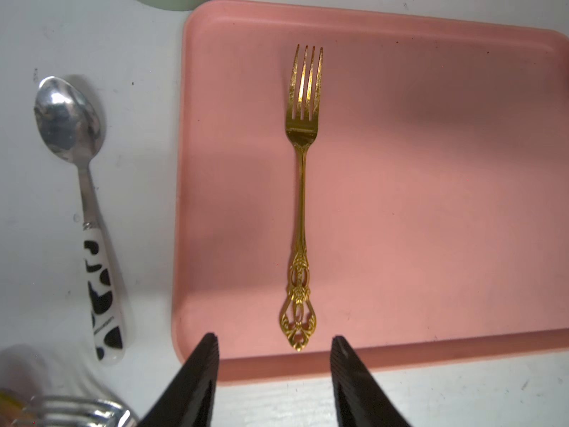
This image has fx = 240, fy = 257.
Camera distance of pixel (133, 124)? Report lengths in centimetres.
17.7 centimetres
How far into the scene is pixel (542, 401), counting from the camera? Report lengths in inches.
7.7 inches
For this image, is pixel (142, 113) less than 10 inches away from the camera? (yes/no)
Yes
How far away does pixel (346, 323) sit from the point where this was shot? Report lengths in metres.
0.178 metres
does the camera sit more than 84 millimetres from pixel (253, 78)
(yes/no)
Yes
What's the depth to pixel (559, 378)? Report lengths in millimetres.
201 millimetres
